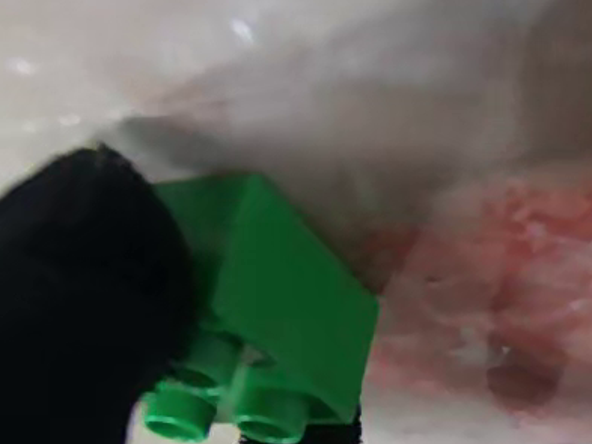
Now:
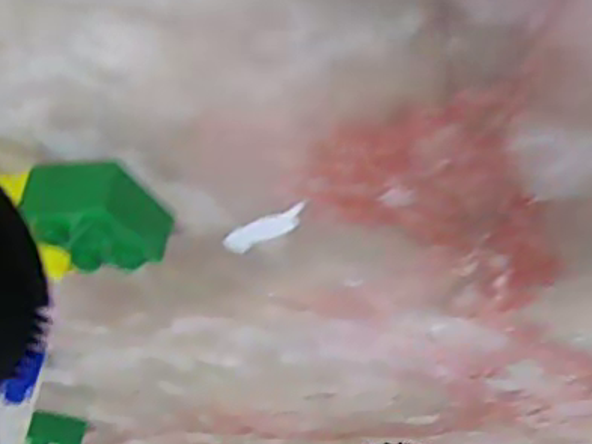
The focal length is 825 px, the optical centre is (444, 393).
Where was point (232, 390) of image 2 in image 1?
out of view
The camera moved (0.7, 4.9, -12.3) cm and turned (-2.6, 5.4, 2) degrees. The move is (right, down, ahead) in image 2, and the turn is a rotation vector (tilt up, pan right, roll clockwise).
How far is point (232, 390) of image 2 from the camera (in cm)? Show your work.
Match in image 1: out of view, so can't triangulate
Estimated depth ≈ 43.5 cm
